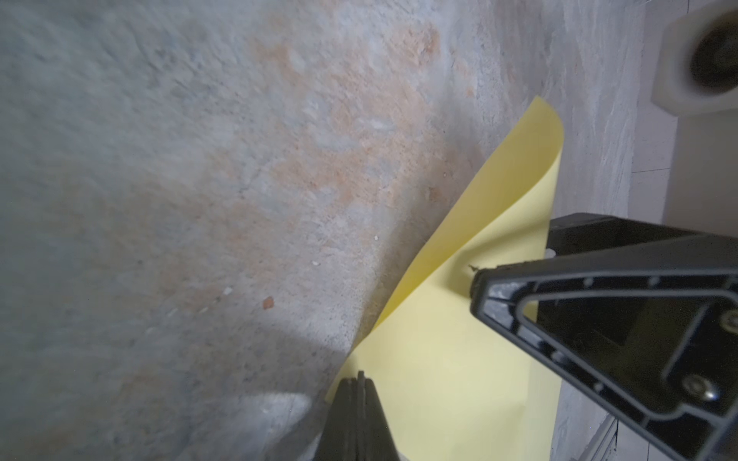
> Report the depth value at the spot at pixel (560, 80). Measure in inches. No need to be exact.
Around 8 in.
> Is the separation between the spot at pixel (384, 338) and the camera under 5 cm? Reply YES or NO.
NO
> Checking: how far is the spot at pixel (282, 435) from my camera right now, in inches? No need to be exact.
3 in.
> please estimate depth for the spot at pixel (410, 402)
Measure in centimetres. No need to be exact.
10 cm from the camera.
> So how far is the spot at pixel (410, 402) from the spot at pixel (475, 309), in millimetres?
It's about 45 mm.
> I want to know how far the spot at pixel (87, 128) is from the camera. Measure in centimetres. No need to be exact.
The depth is 5 cm.
